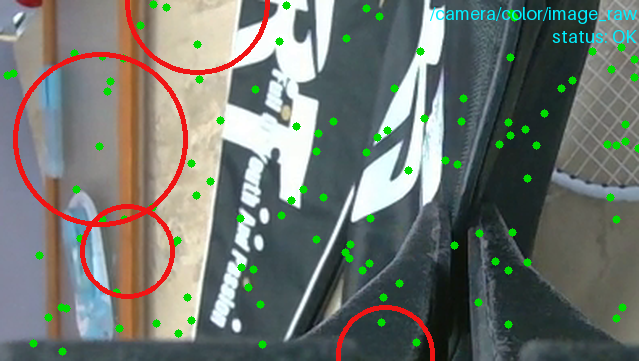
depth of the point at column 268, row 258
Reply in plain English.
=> It's roughly 572 millimetres from the lens.
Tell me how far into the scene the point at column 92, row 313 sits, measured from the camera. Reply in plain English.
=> Its depth is about 782 millimetres.
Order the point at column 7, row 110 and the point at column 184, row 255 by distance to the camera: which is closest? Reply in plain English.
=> The point at column 184, row 255 is nearer the lens.
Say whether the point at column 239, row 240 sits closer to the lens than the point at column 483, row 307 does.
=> no
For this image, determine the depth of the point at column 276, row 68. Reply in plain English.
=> It's 548 millimetres away.
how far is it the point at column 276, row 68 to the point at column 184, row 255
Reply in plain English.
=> Close to 228 millimetres.
